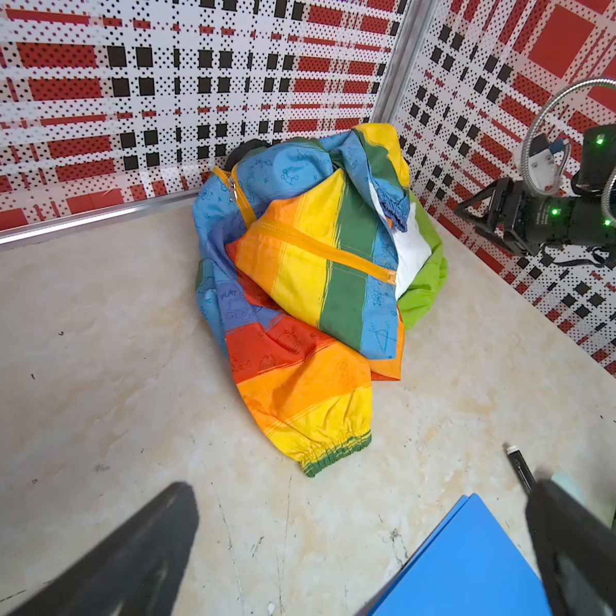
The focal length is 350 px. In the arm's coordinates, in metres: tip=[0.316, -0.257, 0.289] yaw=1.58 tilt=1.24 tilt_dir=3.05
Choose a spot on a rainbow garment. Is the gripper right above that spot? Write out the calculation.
Rainbow garment: pixel (321, 270)
Going straight down, the gripper lands at: (265, 609)
Offset right in the image ~ 0.007 m
Offset up in the image ~ 0.283 m
Image right, in the arm's axes = (cos(yaw), sin(yaw)) = (cos(1.58), sin(1.58)) = (-0.009, 1.000)
Image up, in the arm's axes = (-sin(yaw), cos(yaw)) = (-1.000, -0.009)
Move = offset right * image right + offset up * image up = 0.007 * (-0.009, 1.000) + 0.283 * (-1.000, -0.009) = (-0.283, 0.004) m
Goal = tip + move = (0.316, -0.257) + (-0.283, 0.004) = (0.033, -0.253) m
Distance to move = sqrt((-0.283)**2 + 0.004**2) = 0.283 m
Lined up (within 0.02 m)? 0.283 >= 0.02, so no
